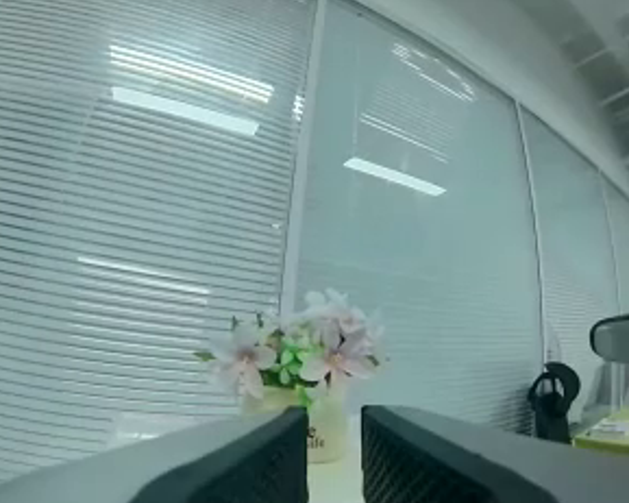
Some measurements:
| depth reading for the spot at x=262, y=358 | 30 centimeters |
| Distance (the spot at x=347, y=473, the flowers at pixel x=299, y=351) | 14 centimeters |
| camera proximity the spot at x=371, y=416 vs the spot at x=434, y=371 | the spot at x=371, y=416 |
